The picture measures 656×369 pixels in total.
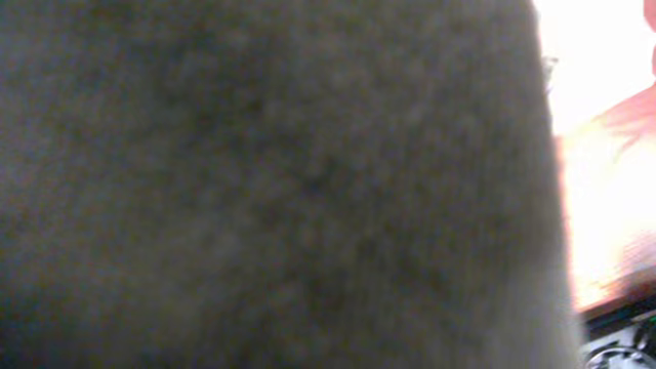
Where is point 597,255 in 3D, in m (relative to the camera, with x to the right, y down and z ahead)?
(0.306, 0.082, 0.377)

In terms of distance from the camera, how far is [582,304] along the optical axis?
1.280ft

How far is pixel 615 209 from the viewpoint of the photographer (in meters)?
0.366

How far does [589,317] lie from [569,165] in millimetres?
199

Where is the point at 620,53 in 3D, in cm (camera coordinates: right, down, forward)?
(27.2, -12.2, 30.9)

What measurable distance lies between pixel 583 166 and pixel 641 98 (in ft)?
0.269

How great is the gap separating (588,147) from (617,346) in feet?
0.820

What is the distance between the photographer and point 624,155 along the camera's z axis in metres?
0.345

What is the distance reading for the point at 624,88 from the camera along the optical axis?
32.0 cm

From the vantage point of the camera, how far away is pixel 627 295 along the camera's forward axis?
1.305 feet

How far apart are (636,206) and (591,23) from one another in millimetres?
215

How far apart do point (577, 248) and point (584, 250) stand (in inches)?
0.45

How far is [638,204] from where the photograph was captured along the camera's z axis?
36.9cm

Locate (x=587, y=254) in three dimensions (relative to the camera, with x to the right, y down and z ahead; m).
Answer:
(0.293, 0.080, 0.374)

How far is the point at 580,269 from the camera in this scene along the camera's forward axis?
0.377 meters

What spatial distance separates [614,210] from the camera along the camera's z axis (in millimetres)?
366

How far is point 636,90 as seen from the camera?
323mm
